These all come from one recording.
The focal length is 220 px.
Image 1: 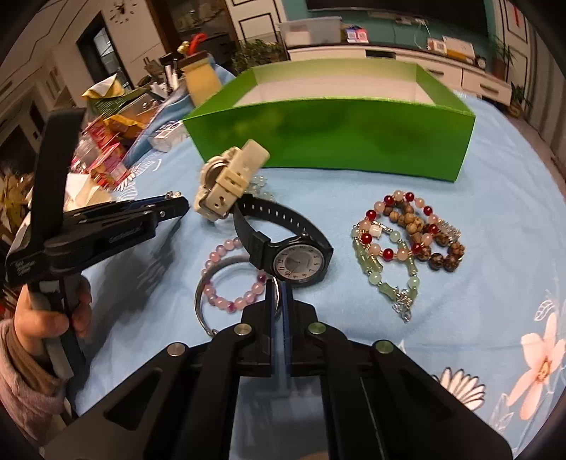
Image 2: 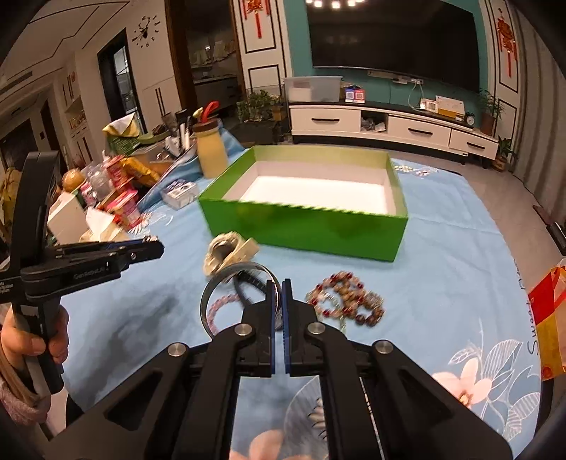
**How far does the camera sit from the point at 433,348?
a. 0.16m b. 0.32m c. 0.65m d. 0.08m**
a.

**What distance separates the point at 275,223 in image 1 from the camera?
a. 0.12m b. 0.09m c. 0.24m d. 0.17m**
d.

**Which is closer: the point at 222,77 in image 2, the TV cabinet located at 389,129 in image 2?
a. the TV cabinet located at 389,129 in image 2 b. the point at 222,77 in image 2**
a.

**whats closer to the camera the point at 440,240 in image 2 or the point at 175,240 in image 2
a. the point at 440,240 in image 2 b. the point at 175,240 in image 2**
a.

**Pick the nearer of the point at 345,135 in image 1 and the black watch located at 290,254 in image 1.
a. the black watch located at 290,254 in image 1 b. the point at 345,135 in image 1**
a.

